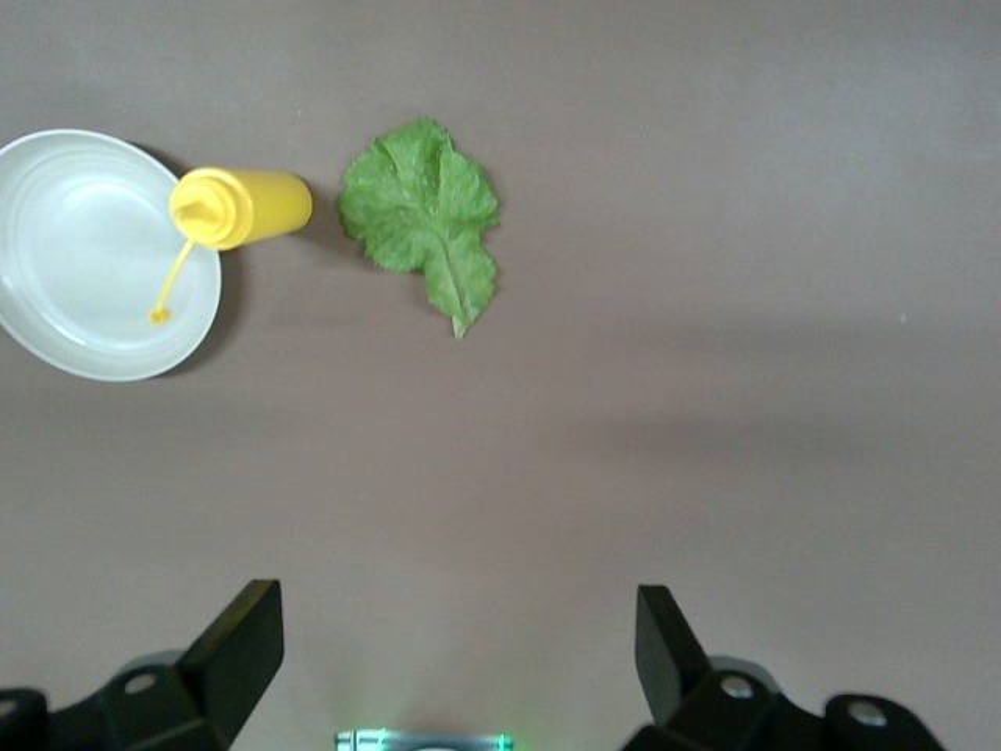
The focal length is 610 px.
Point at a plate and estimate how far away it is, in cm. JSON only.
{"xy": [91, 241], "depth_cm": 49.5}
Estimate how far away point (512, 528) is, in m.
0.58
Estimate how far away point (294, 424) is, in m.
0.55
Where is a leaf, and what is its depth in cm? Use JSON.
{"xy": [418, 202], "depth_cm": 48.1}
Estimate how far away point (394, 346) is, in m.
0.53
